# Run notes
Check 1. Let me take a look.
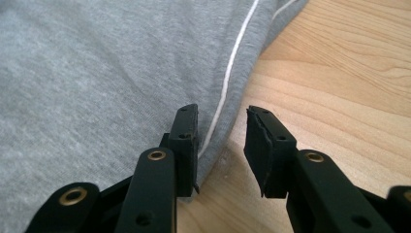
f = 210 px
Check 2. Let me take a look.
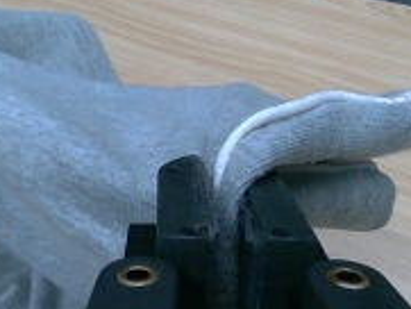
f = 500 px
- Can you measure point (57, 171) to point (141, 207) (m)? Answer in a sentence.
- Point (57, 171) and point (141, 207) sit about 0.029 m from each other.
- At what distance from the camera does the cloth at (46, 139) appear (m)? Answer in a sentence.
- The cloth at (46, 139) has a depth from the camera of 0.138 m.
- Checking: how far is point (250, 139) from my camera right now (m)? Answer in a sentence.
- Point (250, 139) is at a depth of 0.098 m.
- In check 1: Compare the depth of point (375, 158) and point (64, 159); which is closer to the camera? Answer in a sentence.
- From the camera's viewpoint, the closer of point (375, 158) and point (64, 159) is point (64, 159).
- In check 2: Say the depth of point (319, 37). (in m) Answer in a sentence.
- The distance from the camera to point (319, 37) is 0.399 m.
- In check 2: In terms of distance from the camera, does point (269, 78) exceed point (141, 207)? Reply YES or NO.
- YES
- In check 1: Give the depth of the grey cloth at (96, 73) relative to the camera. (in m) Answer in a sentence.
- The grey cloth at (96, 73) lies at roughly 0.124 m from the camera.
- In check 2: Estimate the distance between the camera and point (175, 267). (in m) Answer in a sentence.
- The z-distance from the camera to point (175, 267) is 0.077 m.
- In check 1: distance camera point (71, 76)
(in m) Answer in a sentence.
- The camera sees point (71, 76) at a depth of 0.122 m.
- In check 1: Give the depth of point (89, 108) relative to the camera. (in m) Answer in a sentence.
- Point (89, 108) lies at roughly 0.109 m from the camera.
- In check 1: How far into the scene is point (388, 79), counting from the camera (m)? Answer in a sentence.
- The depth at point (388, 79) is 0.142 m.
